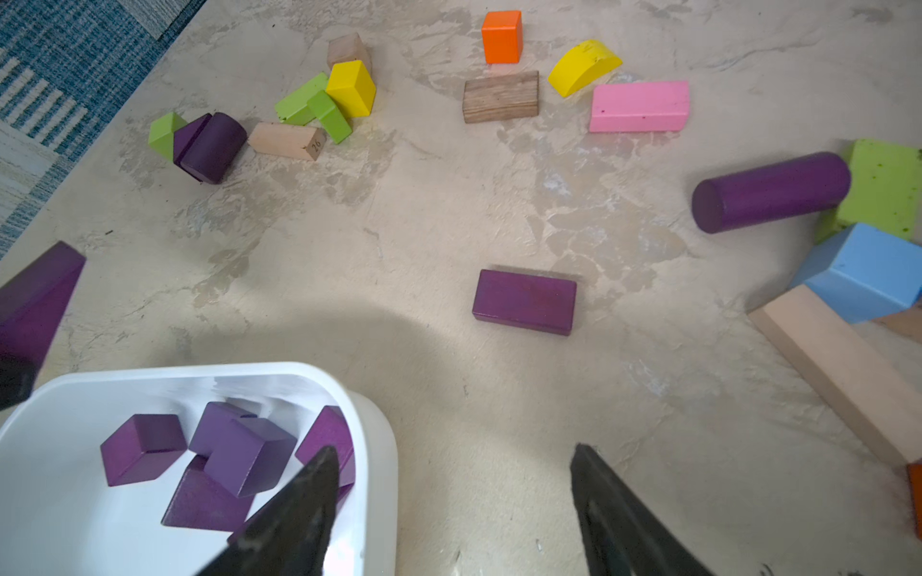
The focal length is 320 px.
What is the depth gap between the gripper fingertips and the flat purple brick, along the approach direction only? Looking down the gripper's axis, the fingertips are behind the flat purple brick by 4.3 inches.
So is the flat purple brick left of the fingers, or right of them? For alignment with the flat purple brick, the direction of travel is right.
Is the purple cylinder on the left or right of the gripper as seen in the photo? Compared with the jaws, the purple cylinder is off to the right.
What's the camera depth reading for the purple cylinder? The distance between the camera and the purple cylinder comes out to 6.8 inches.
